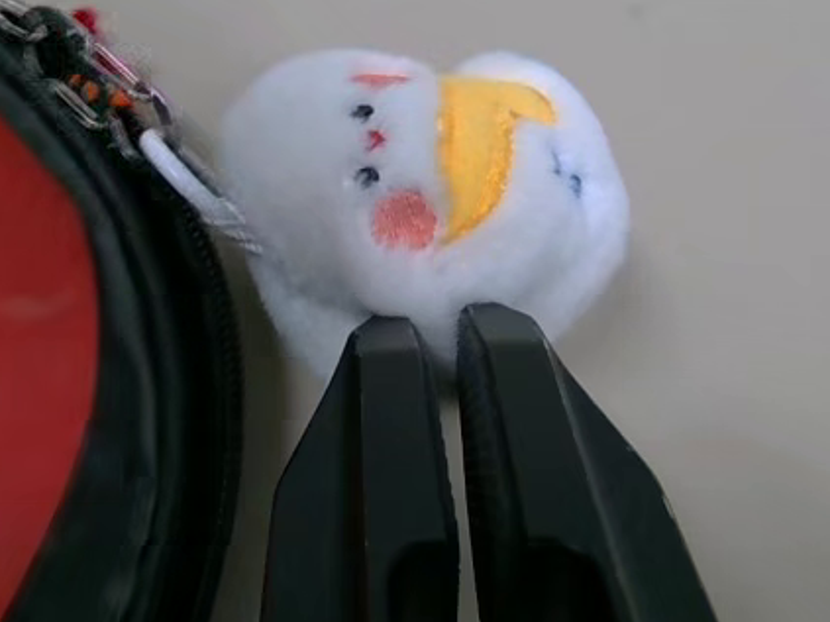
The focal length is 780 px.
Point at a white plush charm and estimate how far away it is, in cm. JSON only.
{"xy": [420, 197], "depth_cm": 9.5}
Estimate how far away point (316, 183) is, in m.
0.10
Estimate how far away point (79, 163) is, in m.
0.12
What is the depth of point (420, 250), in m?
0.09
